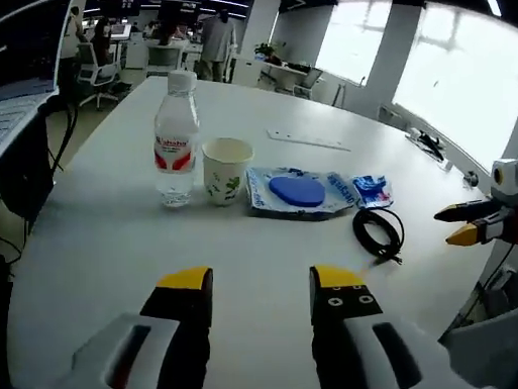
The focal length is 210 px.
- Would the paper cup at [226, 171] make it through a 3 centimetres-wide passage?
- no
- What is the maximum extent of the paper cup at [226, 171]?
- 9.6 centimetres
- What's the distance from my viewpoint to the blue disc at [295, 190]?
- 36.3 centimetres
- Does the paper cup at [226, 171] or the small blue wrapper at [372, 189] sit farther from the camera?
- the small blue wrapper
